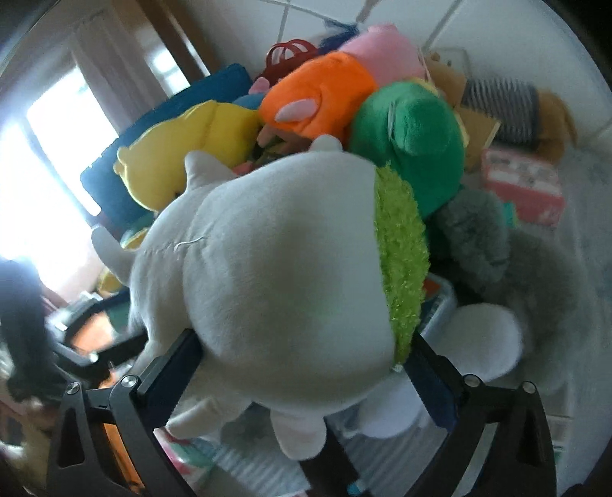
> what depth is the point at [173, 270] at
I need it in centimeters.
About 11.4 cm.
> what depth is the point at [182, 95] at
I need it in centimeters.
About 45.5 cm.
> what depth is the point at [227, 120] at
I need it in centimeters.
About 25.4 cm.
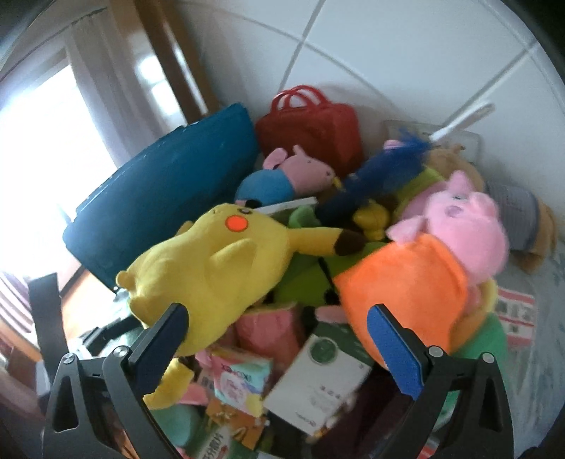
> what depth is the point at [461, 199] at
I need it in centimeters.
About 15.4 cm.
> what depth is the point at [171, 186] at
I need it in centimeters.
About 44.0 cm.
> what depth is the point at [311, 127] at
I need it in centimeters.
About 46.0 cm.
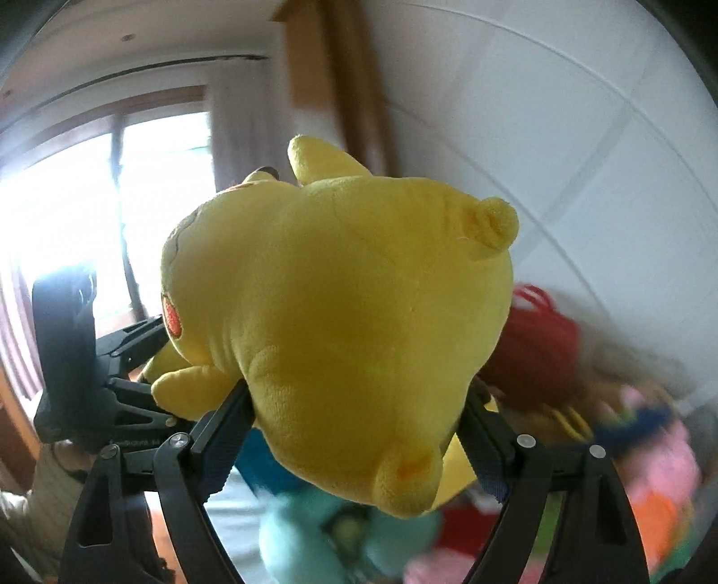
> what depth is the point at [332, 321] at
I need it in centimeters.
About 8.8 cm.
> what depth is the point at [295, 214] at
I need it in centimeters.
About 9.6 cm.
> what depth is the point at [428, 164] at
I need it in centimeters.
About 76.1 cm.
